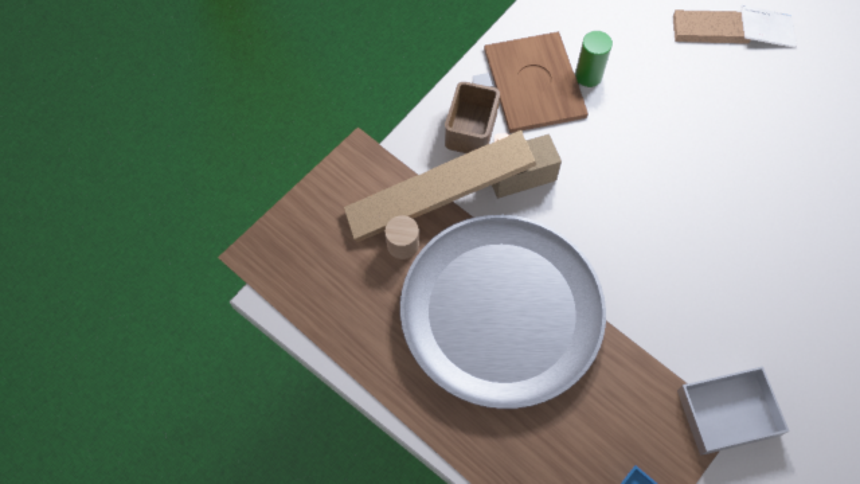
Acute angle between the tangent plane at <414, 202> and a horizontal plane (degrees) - 15 degrees
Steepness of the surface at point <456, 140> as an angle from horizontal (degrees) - 90 degrees
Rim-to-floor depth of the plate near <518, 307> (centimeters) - 1.7 cm
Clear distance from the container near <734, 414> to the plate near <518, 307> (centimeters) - 10.4 cm
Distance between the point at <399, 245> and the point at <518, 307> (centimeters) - 16.6 cm
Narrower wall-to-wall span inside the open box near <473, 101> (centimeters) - 5.1 cm
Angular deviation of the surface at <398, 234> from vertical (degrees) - 90 degrees
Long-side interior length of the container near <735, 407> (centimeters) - 9.5 cm
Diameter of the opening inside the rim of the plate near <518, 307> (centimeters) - 24.3 cm
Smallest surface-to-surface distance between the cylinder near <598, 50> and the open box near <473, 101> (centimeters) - 12.5 cm
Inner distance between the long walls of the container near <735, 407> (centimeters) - 7.4 cm
